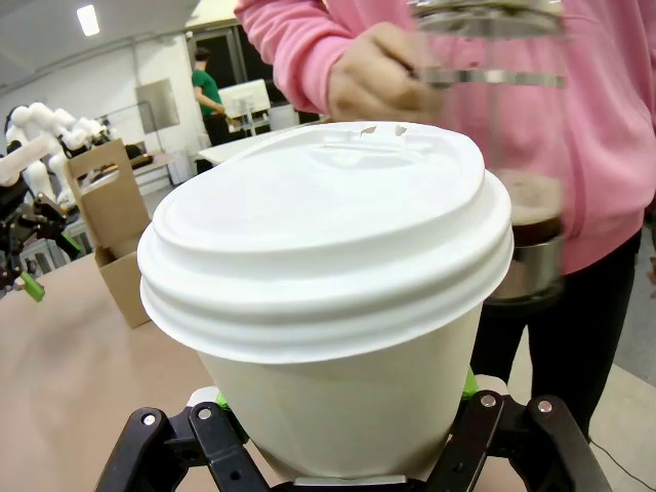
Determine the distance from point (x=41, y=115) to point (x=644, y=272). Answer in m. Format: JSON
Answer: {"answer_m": 3.503}
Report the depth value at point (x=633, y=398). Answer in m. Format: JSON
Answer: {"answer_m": 0.969}
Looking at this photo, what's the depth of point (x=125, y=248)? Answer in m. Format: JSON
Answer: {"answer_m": 0.480}
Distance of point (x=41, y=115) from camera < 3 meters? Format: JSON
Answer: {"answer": true}
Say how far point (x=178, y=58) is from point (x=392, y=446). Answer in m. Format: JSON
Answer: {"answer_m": 6.446}
